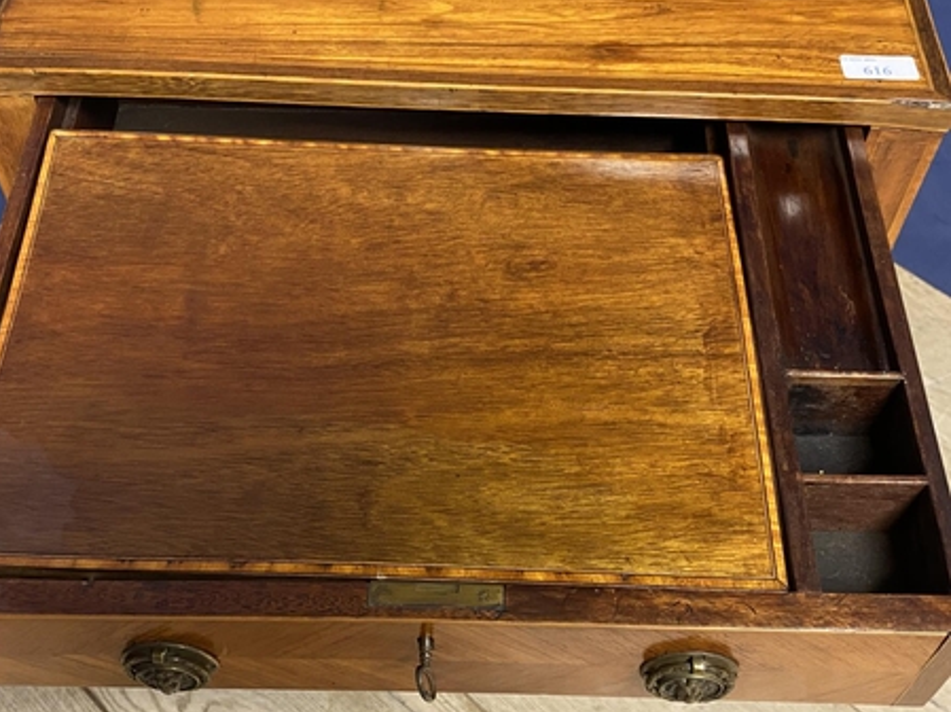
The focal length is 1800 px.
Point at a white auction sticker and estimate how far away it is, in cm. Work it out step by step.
Pixel: (880, 68)
Endpoints: (841, 66), (916, 70)
Size in pixels = sqrt((916 - 841)**2 + (70 - 66)**2) = 75 px
Physical size ~ 4.4 cm
Depth = focal length * physical size / size in pixels = 1800 * 4.4 / 75 = 105.6 cm
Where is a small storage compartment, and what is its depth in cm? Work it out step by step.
Pixel: (852, 424)
Endpoints: (791, 403), (918, 452)
Size in pixels = sqrt((918 - 791)**2 + (452 - 403)**2) = 136 px
Physical size ~ 7.6 cm
Depth = focal length * physical size / size in pixels = 1800 * 7.6 / 136 = 100.6 cm
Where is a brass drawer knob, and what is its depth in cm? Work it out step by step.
Pixel: (689, 677)
Endpoints: (642, 677), (736, 677)
Size in pixels = 736 - 642 = 94 px
Physical size ~ 4.8 cm
Depth = focal length * physical size / size in pixels = 1800 * 4.8 / 94 = 91.9 cm
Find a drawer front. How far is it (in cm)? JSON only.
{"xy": [456, 657], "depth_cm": 93.6}
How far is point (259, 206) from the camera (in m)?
1.033
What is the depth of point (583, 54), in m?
1.071
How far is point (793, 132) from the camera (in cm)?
110.7
